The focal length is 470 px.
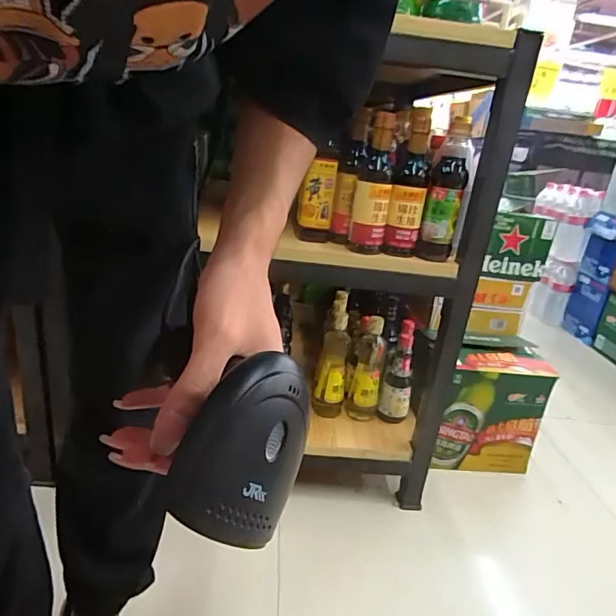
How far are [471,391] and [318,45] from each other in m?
0.889

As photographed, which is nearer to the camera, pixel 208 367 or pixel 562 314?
pixel 208 367

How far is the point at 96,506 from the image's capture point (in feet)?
1.949

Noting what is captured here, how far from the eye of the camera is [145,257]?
0.522 metres

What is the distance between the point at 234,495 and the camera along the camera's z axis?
212 millimetres

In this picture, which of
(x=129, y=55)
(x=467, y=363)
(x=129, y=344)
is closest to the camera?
(x=129, y=55)

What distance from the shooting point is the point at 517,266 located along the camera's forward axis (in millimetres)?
1197

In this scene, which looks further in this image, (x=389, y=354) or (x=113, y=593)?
(x=389, y=354)

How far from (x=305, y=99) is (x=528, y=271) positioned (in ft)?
3.166

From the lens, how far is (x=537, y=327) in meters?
2.105

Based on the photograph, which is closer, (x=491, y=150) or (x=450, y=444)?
(x=491, y=150)

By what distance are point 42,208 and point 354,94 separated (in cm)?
30.7

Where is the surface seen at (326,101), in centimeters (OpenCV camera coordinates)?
(1.5, -17.0, 38.5)

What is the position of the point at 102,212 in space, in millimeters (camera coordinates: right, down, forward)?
(-212, -98, 482)

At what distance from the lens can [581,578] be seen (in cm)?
98.4

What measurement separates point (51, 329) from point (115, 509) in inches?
10.39

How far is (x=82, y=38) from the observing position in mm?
254

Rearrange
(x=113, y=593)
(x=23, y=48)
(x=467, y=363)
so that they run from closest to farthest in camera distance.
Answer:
(x=23, y=48) → (x=113, y=593) → (x=467, y=363)

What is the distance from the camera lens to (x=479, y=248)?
82.5cm

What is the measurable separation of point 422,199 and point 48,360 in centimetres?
61.4

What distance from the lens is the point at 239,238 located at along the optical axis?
310 mm

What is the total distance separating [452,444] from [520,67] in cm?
80.8

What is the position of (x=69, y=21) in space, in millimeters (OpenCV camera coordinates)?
(-123, -147, 241)
